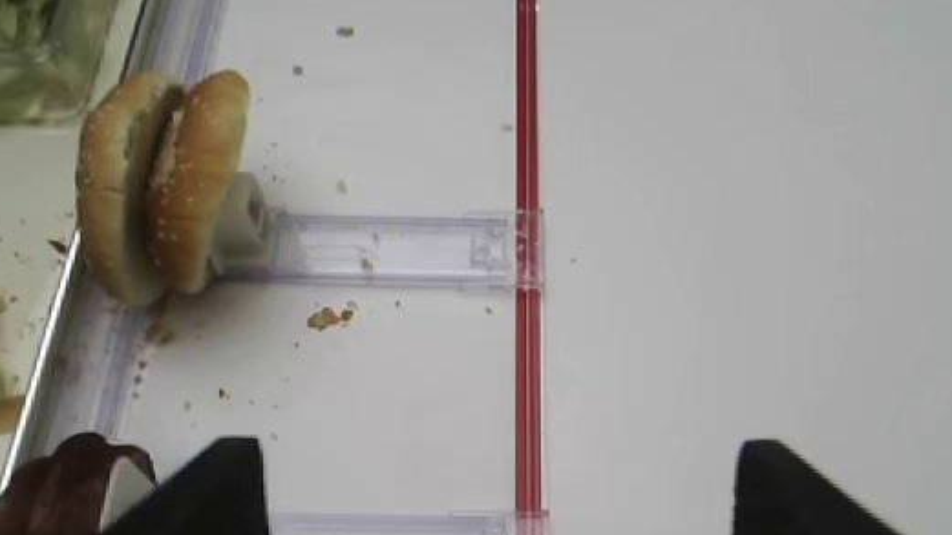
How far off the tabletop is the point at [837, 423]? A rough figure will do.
Measured up from the tabletop, the point at [837, 423] is at 0 inches.

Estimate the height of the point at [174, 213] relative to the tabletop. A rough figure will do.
The point at [174, 213] is 3 inches above the tabletop.

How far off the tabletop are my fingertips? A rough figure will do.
To bring its tips level with the tabletop, the hand must descend 8 inches.

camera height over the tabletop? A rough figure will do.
The camera is 13 inches above the tabletop.

